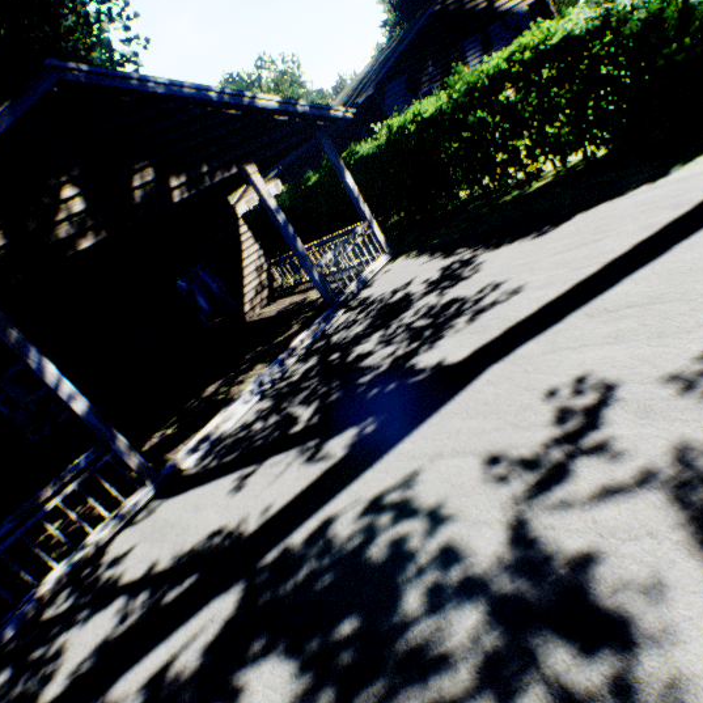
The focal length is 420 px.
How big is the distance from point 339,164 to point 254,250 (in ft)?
16.7

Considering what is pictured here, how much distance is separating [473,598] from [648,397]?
213cm

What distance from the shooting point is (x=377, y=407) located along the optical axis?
5474 millimetres

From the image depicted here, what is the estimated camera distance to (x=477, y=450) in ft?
12.9

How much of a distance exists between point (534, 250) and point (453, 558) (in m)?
5.38

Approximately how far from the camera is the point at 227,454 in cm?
668

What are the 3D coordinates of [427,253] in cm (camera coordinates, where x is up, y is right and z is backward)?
(238, 183, -986)

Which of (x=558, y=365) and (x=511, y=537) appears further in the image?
(x=558, y=365)

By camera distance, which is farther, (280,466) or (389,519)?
(280,466)

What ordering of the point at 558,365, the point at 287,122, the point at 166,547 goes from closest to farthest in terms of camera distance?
the point at 558,365, the point at 166,547, the point at 287,122

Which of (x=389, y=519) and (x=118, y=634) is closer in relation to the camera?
(x=389, y=519)

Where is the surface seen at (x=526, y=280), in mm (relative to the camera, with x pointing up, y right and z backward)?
(1073, 2631, -6125)

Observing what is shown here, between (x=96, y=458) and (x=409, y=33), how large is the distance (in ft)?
65.9

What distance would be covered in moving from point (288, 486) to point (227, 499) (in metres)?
1.05

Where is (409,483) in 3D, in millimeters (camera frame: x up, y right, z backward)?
(-1253, 559, -4083)

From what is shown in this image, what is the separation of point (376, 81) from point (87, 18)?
35.1ft

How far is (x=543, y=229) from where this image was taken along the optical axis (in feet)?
24.1

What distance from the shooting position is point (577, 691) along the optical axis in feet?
7.35

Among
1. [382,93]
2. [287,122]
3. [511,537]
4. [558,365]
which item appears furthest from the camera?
[382,93]

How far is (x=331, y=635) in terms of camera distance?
3262 millimetres

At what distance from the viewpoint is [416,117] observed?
10.5 meters

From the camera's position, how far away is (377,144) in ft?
39.6

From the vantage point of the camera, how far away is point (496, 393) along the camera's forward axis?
4.45 m
